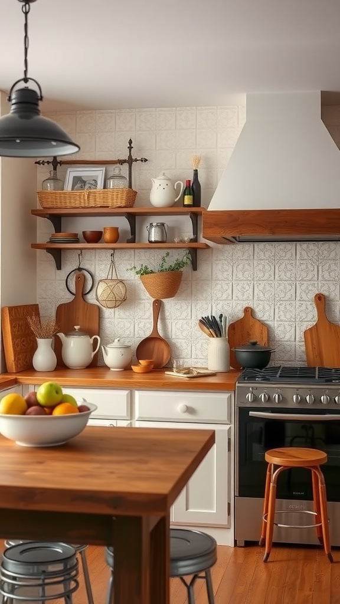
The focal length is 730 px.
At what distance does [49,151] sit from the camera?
2.49 meters

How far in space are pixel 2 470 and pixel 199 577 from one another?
787mm

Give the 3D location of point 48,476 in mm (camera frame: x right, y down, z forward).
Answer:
(-333, 479, 2018)

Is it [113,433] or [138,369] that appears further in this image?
[138,369]

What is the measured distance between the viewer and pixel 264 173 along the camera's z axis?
429cm

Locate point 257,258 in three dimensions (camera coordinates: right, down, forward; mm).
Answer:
(560, -281, 4695)

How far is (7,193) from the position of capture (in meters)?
4.52

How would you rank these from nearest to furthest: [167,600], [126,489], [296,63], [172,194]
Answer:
1. [126,489]
2. [167,600]
3. [296,63]
4. [172,194]

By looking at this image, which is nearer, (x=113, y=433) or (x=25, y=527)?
(x=25, y=527)

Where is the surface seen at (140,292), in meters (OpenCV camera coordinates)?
(-0.19, -0.06, 4.87)

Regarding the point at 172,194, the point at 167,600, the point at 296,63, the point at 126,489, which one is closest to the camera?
the point at 126,489

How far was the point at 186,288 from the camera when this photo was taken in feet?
15.8

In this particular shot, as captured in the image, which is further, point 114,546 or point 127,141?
point 127,141

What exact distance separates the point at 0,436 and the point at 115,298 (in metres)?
2.18

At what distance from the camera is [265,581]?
360 centimetres

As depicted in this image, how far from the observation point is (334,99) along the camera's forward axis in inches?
178

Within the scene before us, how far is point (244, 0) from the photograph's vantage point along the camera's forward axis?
2957mm

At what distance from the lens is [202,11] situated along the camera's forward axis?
308 centimetres

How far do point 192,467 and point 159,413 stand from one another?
1.98 meters

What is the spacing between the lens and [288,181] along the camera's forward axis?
167 inches

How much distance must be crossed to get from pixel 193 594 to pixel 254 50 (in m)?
2.53

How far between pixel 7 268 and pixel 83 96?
1.15m

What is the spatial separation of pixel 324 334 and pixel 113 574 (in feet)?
9.39
